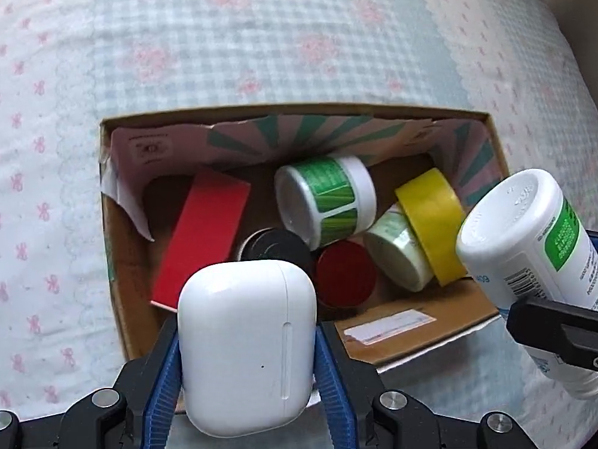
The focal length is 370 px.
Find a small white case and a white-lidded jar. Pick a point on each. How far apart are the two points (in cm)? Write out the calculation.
Small white case: pixel (245, 318), depth ≈ 10.3 cm
White-lidded jar: pixel (325, 196), depth ≈ 25.1 cm
Offset across the image ≈ 7.4 cm
Depth offset = 25.1 - 10.3 = 14.8 cm
Distance = sqrt(offset across the image^2 + depth offset^2) = sqrt(7.4^2 + 14.8^2) = 16.5 cm
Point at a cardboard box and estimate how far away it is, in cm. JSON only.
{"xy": [149, 152], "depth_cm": 24.5}
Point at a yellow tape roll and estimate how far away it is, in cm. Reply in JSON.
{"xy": [431, 206], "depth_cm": 25.0}
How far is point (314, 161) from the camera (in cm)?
26.5
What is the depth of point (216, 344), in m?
0.102
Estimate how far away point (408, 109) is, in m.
0.245
